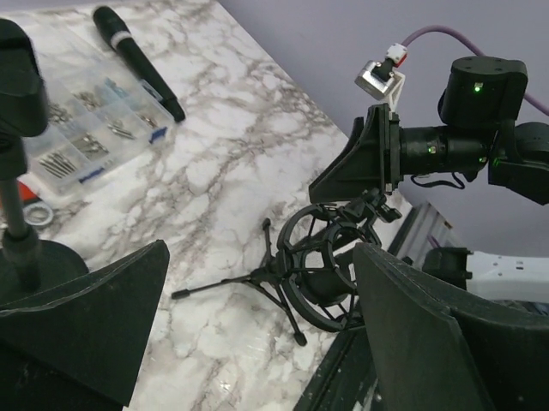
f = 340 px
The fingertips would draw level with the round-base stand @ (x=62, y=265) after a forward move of 10.9 centimeters.
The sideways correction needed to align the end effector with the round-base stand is 23.2 centimeters to the left.
